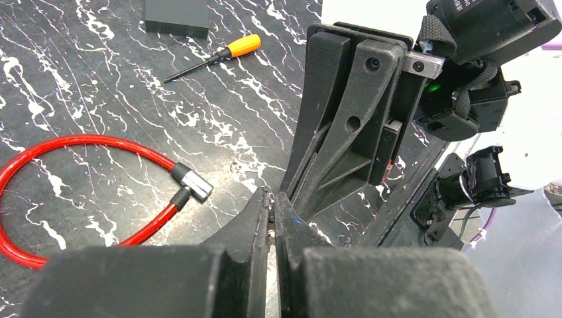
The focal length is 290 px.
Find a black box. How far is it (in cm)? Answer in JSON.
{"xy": [174, 16], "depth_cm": 46.7}
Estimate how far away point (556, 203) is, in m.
0.667
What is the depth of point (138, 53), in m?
0.450
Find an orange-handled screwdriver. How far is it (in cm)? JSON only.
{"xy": [246, 44], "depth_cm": 49.7}
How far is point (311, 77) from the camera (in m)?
0.169
